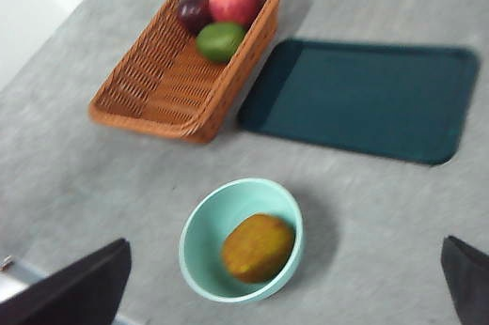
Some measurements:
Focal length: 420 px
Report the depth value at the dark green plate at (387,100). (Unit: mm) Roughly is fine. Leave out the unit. 487
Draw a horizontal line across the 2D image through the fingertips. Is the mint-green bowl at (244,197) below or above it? Above
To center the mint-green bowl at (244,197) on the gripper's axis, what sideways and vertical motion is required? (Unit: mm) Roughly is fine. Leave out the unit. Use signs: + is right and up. -43, -132
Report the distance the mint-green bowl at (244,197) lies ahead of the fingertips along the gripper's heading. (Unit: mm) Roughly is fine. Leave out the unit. 282
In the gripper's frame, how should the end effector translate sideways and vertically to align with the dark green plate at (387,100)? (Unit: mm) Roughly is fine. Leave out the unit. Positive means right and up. 117, -53
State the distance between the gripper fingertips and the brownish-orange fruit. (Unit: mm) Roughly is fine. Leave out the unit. 280
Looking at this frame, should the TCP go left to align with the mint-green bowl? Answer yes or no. Yes
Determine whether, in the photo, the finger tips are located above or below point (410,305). Above
